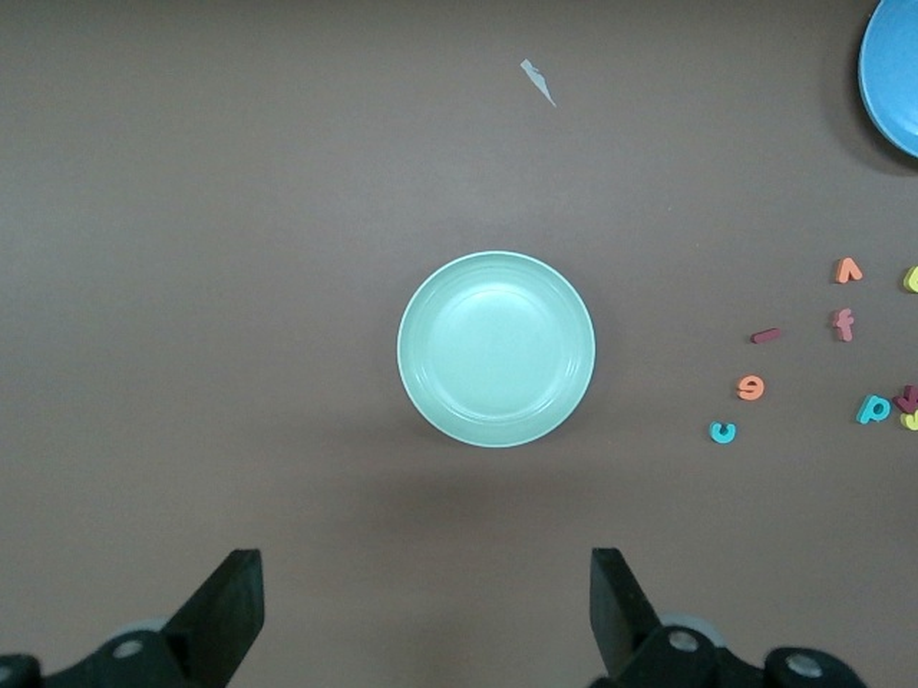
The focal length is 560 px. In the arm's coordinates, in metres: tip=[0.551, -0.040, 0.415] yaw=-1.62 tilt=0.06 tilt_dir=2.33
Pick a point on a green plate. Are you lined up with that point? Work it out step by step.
Green plate: at (495, 333)
Going straight down, the gripper lands at: (470, 357)
Gap right in the picture ≈ 0.025 m
Gap up in the picture ≈ 0.025 m
Picture right, in the arm's axes = (cos(yaw), sin(yaw)) = (cos(-1.62), sin(-1.62)) = (-0.049, -0.999)
Picture up, in the arm's axes = (-sin(yaw), cos(yaw)) = (0.999, -0.049)
Move = gap right · picture right + gap up · picture up = 0.025 · (-0.049, -0.999) + 0.025 · (0.999, -0.049) = (0.024, -0.026) m
New position = tip + move = (0.551, -0.040) + (0.024, -0.026) = (0.575, -0.066) m
Distance to move = √(0.024² + (-0.026)²) = 0.035 m
Lined up (within 0.02 m)? 0.035 ≥ 0.02, so no
